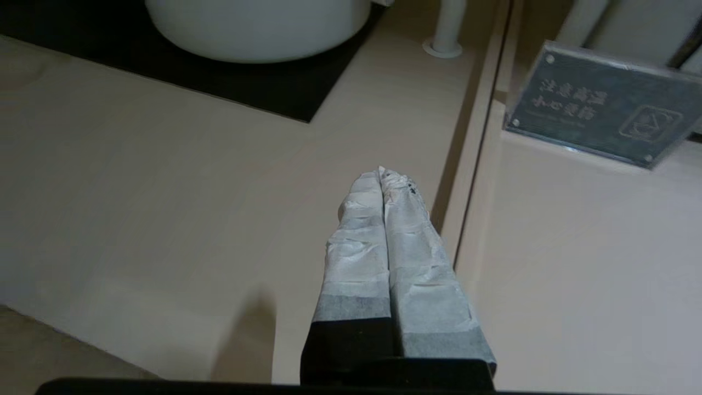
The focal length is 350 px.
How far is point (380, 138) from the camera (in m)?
0.38
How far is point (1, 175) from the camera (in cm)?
34.4
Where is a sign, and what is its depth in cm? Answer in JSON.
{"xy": [600, 107], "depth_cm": 34.3}
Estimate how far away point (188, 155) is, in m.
0.36
